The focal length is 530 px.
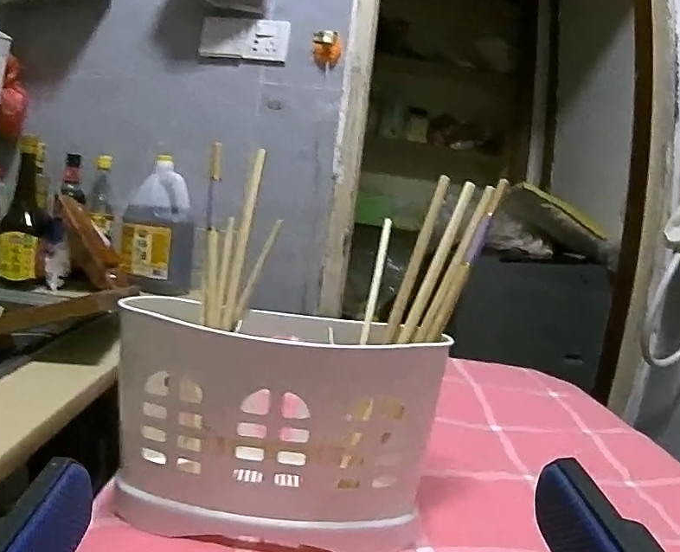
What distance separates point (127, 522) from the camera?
272 millimetres

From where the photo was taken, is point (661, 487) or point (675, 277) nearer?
point (661, 487)

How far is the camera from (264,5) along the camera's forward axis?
3.098ft

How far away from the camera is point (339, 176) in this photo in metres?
1.007

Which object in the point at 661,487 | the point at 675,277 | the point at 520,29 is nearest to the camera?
the point at 661,487

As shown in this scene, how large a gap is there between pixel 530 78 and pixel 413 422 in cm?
225.1

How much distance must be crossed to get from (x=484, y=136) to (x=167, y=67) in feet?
5.450

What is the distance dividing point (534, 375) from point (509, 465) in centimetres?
29.7

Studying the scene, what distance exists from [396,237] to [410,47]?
87.4 cm

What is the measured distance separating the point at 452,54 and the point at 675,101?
1.397m

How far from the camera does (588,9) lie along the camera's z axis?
5.551 ft

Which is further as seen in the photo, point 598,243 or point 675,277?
point 598,243

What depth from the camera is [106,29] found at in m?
0.940

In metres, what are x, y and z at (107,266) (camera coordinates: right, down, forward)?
(-0.396, -0.020, 0.848)

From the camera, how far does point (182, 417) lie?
0.857ft

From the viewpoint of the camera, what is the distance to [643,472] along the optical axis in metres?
0.415

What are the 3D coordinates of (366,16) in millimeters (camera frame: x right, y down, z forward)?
(58, -520, 972)

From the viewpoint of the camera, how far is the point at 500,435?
18.47 inches

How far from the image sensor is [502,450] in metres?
0.440

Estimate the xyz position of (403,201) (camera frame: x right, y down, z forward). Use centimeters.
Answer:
(28.0, -32.9, 230.9)

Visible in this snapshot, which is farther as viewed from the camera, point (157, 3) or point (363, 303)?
point (363, 303)

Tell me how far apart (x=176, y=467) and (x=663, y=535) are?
1.120 feet

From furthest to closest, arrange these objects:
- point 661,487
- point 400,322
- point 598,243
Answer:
point 598,243 → point 661,487 → point 400,322
